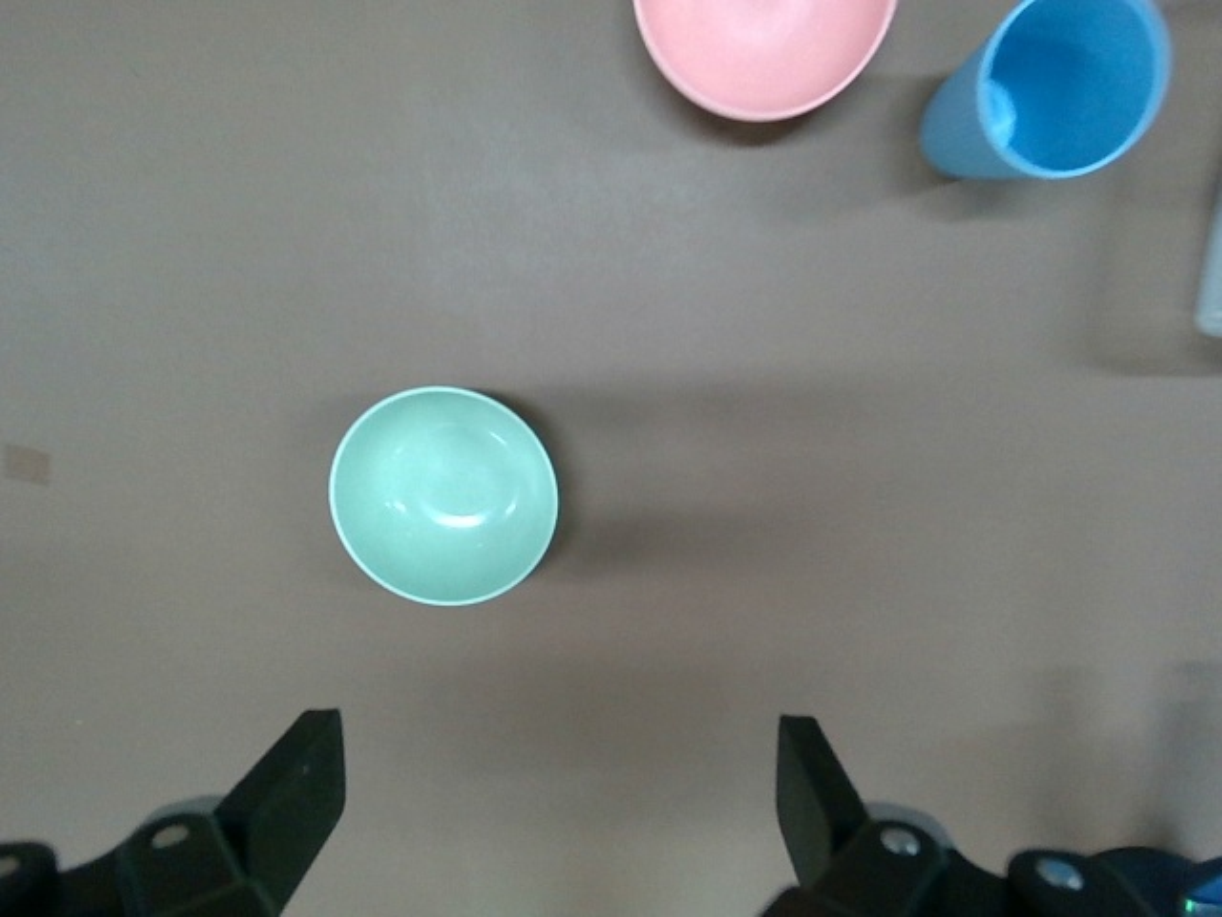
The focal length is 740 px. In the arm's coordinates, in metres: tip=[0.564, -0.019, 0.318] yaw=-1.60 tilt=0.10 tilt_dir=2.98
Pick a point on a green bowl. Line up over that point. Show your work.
Green bowl: pixel (443, 482)
Where the gripper would land: (600, 444)
Error right in the image ≈ -0.103 m
Error up in the image ≈ -0.024 m
Image right, in the arm's axes = (cos(yaw), sin(yaw)) = (cos(-1.60), sin(-1.60)) = (-0.029, -1.000)
Image up, in the arm's axes = (-sin(yaw), cos(yaw)) = (1.000, -0.029)
Move = error right × image right + error up × image up = -0.103 × (-0.029, -1.000) + (-0.024) × (1.000, -0.029) = (-0.021, 0.104) m
Goal = tip + move = (0.564, -0.019) + (-0.021, 0.104) = (0.543, 0.085) m
Length of the move = √((-0.021)² + 0.104²) = 0.106 m
Lined up to begin with (within 0.02 m)? 0.106 ≥ 0.02, so no
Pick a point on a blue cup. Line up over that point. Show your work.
Blue cup: pixel (1062, 86)
Where the gripper would land: (600, 444)
Error right in the image ≈ 0.249 m
Error up in the image ≈ 0.199 m
Image right, in the arm's axes = (cos(yaw), sin(yaw)) = (cos(-1.60), sin(-1.60)) = (-0.029, -1.000)
Image up, in the arm's axes = (-sin(yaw), cos(yaw)) = (1.000, -0.029)
Move = error right × image right + error up × image up = 0.249 × (-0.029, -1.000) + 0.199 × (1.000, -0.029) = (0.192, -0.255) m
Goal = tip + move = (0.564, -0.019) + (0.192, -0.255) = (0.756, -0.274) m
Length of the move = √(0.192² + (-0.255)²) = 0.319 m
Lined up to begin with (within 0.02 m)? 0.319 ≥ 0.02, so no
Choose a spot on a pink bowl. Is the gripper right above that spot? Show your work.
Pink bowl: pixel (749, 58)
Where the gripper would land: (600, 444)
Error right in the image ≈ 0.088 m
Error up in the image ≈ 0.225 m
Image right, in the arm's axes = (cos(yaw), sin(yaw)) = (cos(-1.60), sin(-1.60)) = (-0.029, -1.000)
Image up, in the arm's axes = (-sin(yaw), cos(yaw)) = (1.000, -0.029)
Move = error right × image right + error up × image up = 0.088 × (-0.029, -1.000) + 0.225 × (1.000, -0.029) = (0.222, -0.095) m
Goal = tip + move = (0.564, -0.019) + (0.222, -0.095) = (0.786, -0.114) m
Length of the move = √(0.222² + (-0.095)²) = 0.241 m
Lined up (within 0.02 m)? 0.241 ≥ 0.02, so no
